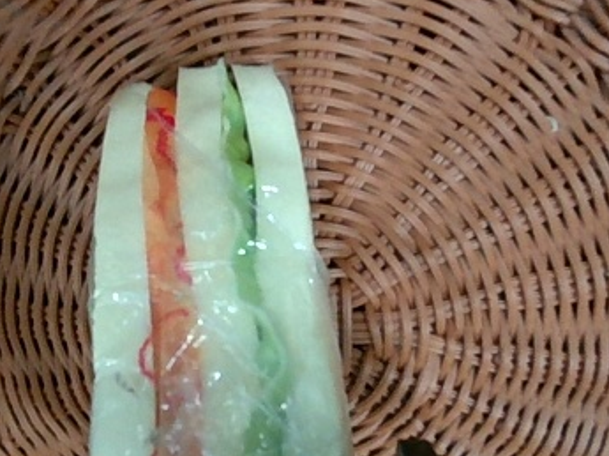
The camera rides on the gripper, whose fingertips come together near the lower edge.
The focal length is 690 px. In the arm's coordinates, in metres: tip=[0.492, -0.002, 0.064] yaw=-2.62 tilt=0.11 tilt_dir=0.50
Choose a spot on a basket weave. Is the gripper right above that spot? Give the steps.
Basket weave: at (528, 204)
Where the gripper would land: (199, 449)
Gap right in the picture: about 0.086 m
Gap up in the picture: about 0.053 m
Picture right, in the arm's axes = (cos(yaw), sin(yaw)) = (cos(-2.62), sin(-2.62)) = (-0.867, -0.498)
Picture up, in the arm's axes = (-sin(yaw), cos(yaw)) = (0.498, -0.867)
Move = gap right * picture right + gap up * picture up = 0.086 * (-0.867, -0.498) + 0.053 * (0.498, -0.867) = (-0.048, -0.089) m
New position = tip + move = (0.492, -0.002) + (-0.048, -0.089) = (0.444, -0.091) m
Length of the move = sqrt((-0.048)^2 + (-0.089)^2) = 0.101 m
Lined up (within 0.02 m)? 0.101 >= 0.02, so no
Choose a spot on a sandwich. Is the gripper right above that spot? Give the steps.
Sandwich: at (219, 398)
Where the gripper would land: (199, 449)
Gap right in the picture: about 0.010 m
Gap up in the picture: about 0.025 m
Picture right, in the arm's axes = (cos(yaw), sin(yaw)) = (cos(-2.62), sin(-2.62)) = (-0.867, -0.498)
Picture up, in the arm's axes = (-sin(yaw), cos(yaw)) = (0.498, -0.867)
Move = gap right * picture right + gap up * picture up = 0.010 * (-0.867, -0.498) + 0.025 * (0.498, -0.867) = (0.004, -0.027) m
New position = tip + move = (0.492, -0.002) + (0.004, -0.027) = (0.496, -0.029) m
Length of the move = sqrt(0.004^2 + (-0.027)^2) = 0.027 m
Lined up (within 0.02 m)? 0.027 >= 0.02, so no
